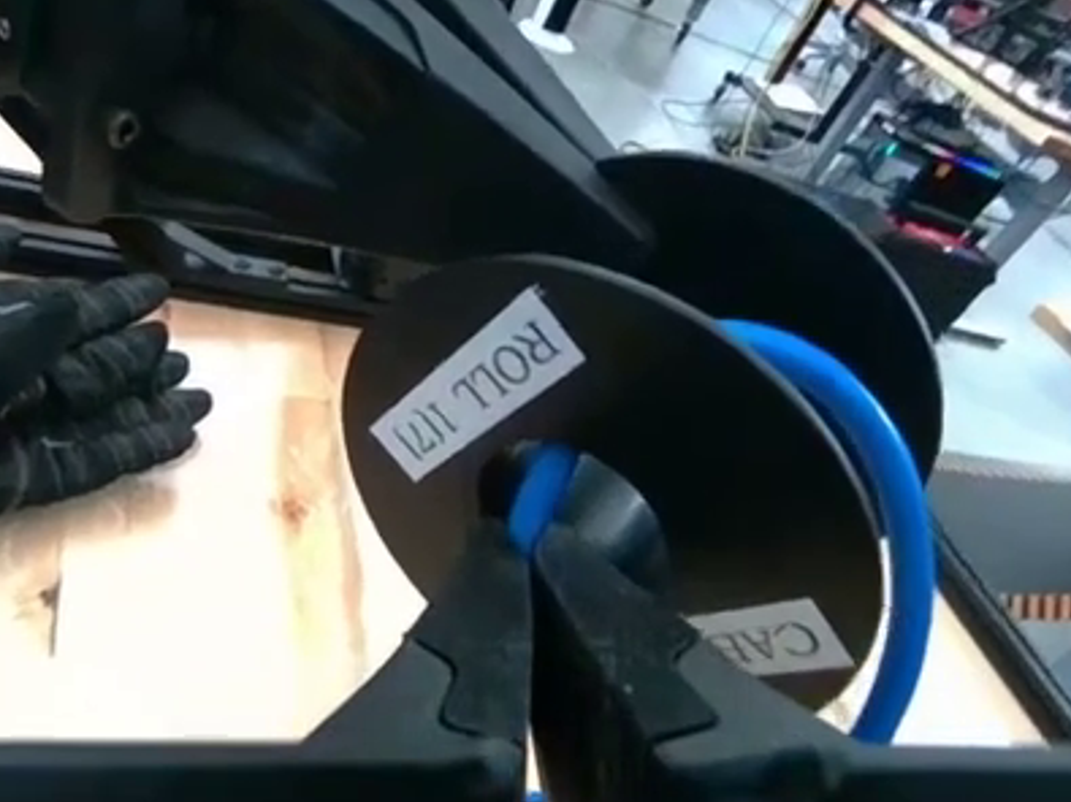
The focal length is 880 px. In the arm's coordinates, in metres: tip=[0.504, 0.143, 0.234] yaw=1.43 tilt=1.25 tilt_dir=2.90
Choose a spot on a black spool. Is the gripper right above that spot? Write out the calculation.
Black spool: at (671, 405)
Where the gripper would land: (526, 568)
Error right in the picture ≈ 0.005 m
Error up in the picture ≈ 0.000 m
Picture right, in the arm's axes = (cos(yaw), sin(yaw)) = (cos(1.43), sin(1.43)) = (0.140, 0.990)
Picture up, in the arm's axes = (-sin(yaw), cos(yaw)) = (-0.990, 0.140)
Move = error right × picture right + error up × picture up = 0.005 × (0.140, 0.990) + 0.000 × (-0.990, 0.140) = (0.001, 0.005) m
New position = tip + move = (0.504, 0.143) + (0.001, 0.005) = (0.505, 0.148) m
Length of the move = √(0.001² + 0.005²) = 0.005 m
Lined up (within 0.02 m)? 0.005 < 0.02, so yes
